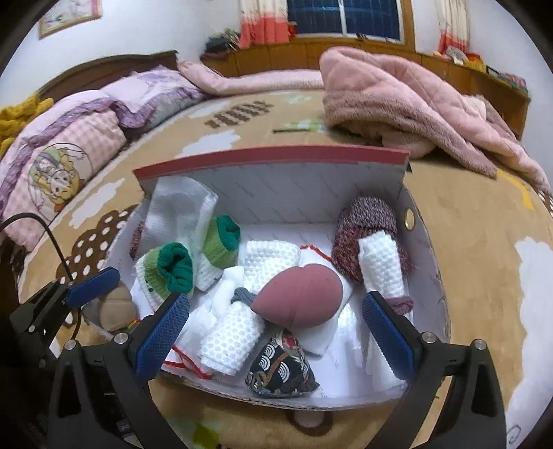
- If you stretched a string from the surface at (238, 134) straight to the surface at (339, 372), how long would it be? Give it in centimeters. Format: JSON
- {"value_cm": 49.1}
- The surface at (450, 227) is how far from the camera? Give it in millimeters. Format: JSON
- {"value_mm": 183}
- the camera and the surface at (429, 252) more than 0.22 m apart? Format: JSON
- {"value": false}
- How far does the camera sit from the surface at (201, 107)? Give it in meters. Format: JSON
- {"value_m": 0.830}
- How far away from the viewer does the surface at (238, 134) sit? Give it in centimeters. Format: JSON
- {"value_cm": 45.9}
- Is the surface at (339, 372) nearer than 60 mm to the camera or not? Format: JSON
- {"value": false}
